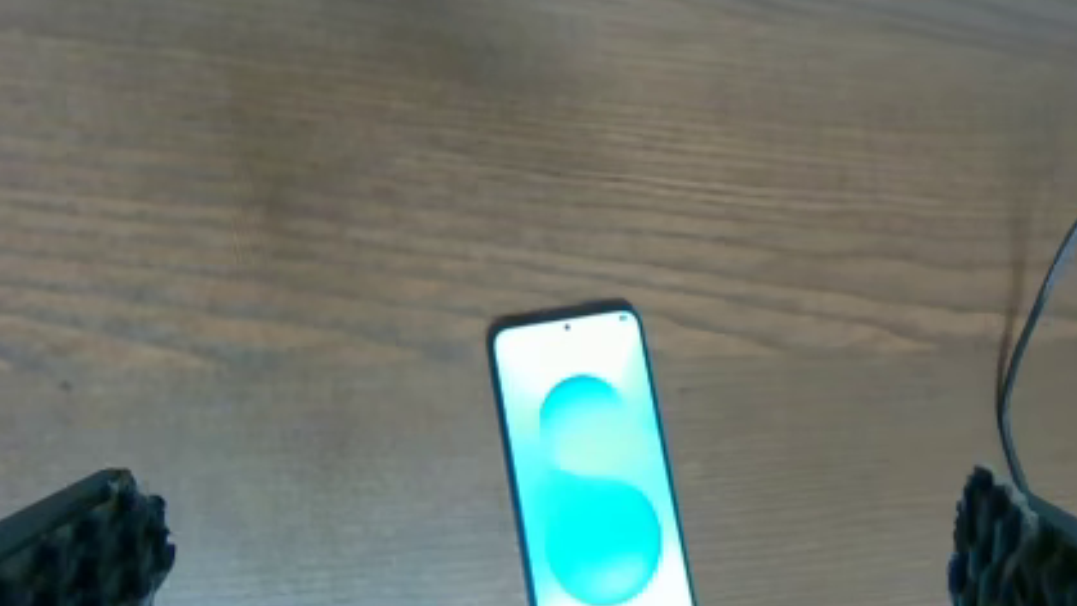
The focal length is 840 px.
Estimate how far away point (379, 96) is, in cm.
39.4
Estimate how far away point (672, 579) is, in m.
0.379
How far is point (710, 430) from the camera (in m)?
0.410
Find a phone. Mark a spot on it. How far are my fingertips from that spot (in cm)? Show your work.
Where the fingertips would meet: at (558, 529), depth ≈ 9.5 cm
Phone: at (592, 481), depth ≈ 37.7 cm
Forward = object depth - fingertip depth = 37.7 - 9.5 = 28.2 cm
Right of the fingertips ≈ 1.2 cm
Down from the fingertips ≈ 7.8 cm
Distance = √(forward² + right² + down²) = √(28.2² + 1.2² + 7.8²) = 29.3 cm
